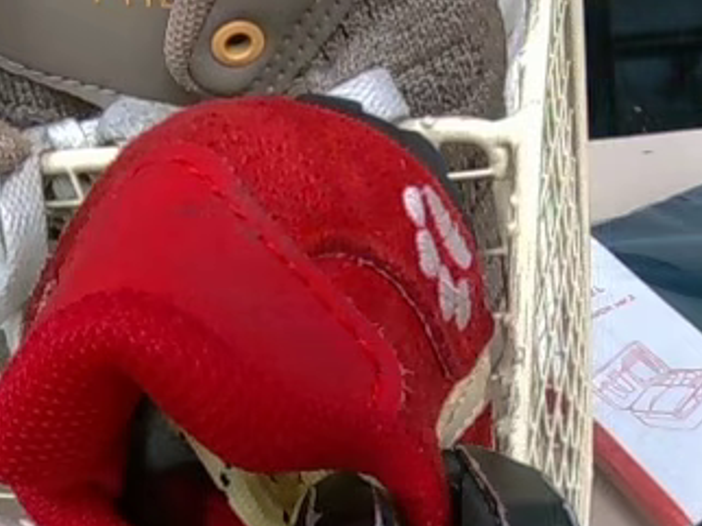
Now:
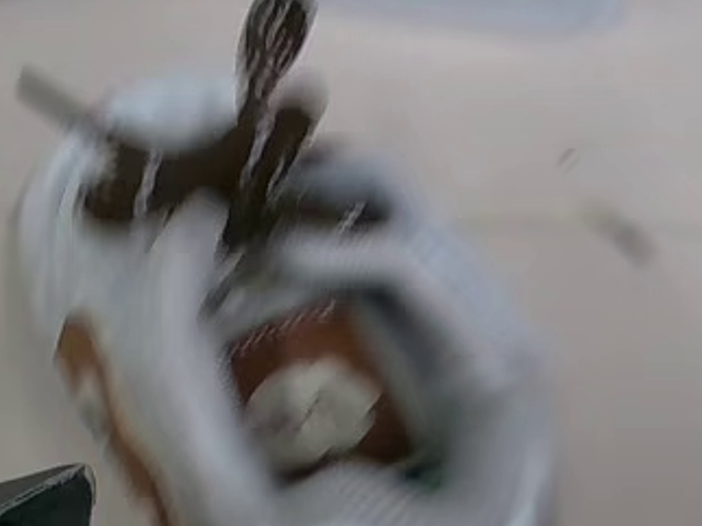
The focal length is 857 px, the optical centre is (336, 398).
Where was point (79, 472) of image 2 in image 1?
on the gripper
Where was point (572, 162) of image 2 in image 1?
out of view
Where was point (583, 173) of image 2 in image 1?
out of view
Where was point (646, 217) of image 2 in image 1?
out of view
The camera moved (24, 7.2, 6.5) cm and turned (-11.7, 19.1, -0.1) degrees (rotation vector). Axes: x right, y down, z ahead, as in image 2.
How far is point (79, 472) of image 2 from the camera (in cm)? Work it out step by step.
In image 1: it moves with the camera, so can't triangulate
Depth: about 9.5 cm
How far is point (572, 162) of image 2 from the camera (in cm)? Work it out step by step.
In image 1: out of view, so can't triangulate
Depth: about 23.2 cm
